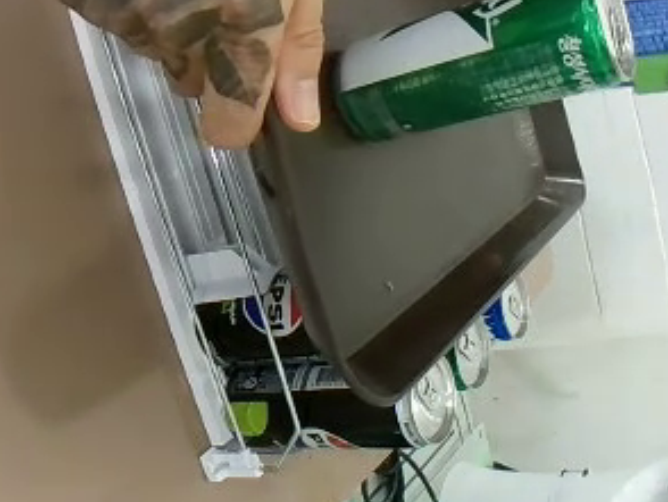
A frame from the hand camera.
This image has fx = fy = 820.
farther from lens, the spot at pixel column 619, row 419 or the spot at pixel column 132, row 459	spot at pixel column 619, row 419
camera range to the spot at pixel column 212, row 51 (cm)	27.4
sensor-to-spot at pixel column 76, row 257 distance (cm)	43.9
